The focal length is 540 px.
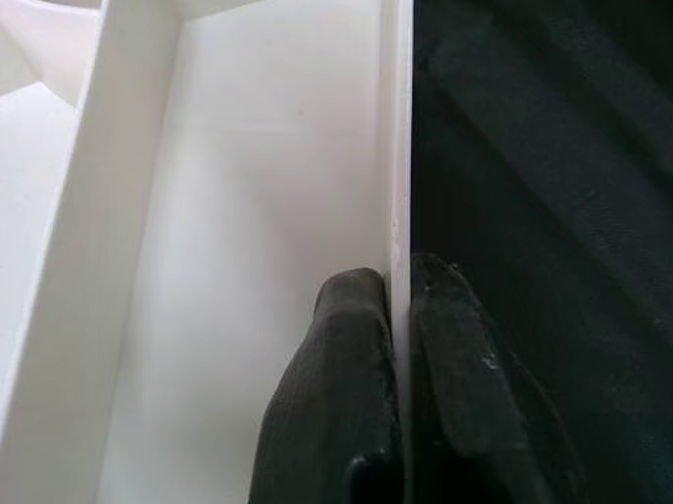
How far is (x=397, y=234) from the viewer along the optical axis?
0.287 ft

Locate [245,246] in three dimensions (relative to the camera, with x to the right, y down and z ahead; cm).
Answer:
(-2.5, -0.2, 14.8)

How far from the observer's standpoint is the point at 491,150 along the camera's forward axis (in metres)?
0.176

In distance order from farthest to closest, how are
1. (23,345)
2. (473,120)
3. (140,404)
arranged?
(473,120) → (140,404) → (23,345)

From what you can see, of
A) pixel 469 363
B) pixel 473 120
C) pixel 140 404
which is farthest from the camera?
pixel 473 120

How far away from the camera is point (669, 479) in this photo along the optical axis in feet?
0.453

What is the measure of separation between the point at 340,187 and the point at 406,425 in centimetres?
9.4

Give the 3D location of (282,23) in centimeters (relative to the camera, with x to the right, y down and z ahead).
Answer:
(-1.8, -7.8, 18.0)

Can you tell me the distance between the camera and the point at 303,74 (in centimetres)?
17.1

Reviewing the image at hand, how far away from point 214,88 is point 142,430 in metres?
0.107

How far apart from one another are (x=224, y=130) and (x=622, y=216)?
12.8cm

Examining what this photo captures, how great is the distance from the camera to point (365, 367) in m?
0.064

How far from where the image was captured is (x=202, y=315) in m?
0.141

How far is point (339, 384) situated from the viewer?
62 millimetres

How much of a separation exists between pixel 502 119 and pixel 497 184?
0.087 feet

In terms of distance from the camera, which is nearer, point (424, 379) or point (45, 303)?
point (424, 379)

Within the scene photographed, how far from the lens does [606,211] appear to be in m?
0.166

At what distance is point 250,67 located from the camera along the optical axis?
0.575 ft

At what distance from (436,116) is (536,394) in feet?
0.448

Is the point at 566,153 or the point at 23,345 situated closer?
the point at 23,345

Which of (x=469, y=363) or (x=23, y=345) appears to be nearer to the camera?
(x=469, y=363)

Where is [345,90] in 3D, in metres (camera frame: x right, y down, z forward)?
(0.003, -0.051, 0.167)
